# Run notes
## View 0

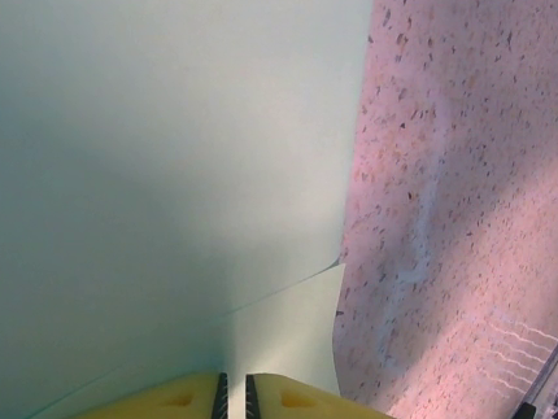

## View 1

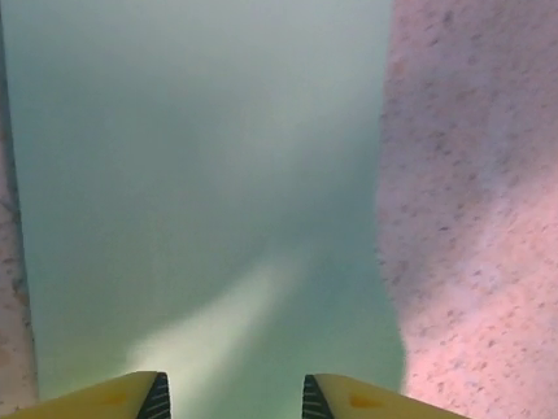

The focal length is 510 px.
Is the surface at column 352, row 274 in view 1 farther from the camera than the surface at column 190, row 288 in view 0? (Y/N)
Y

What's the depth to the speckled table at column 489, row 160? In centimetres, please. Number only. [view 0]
18.6

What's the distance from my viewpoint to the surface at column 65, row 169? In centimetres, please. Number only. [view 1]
8.5

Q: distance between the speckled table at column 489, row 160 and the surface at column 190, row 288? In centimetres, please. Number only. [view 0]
14.0

